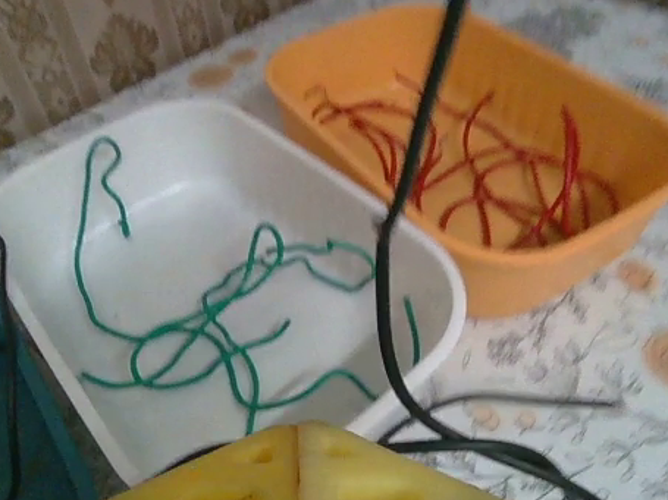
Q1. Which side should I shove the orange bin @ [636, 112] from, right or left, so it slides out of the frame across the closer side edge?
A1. left

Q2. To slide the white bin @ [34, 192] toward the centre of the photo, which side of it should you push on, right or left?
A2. left

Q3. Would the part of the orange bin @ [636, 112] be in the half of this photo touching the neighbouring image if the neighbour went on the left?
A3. no

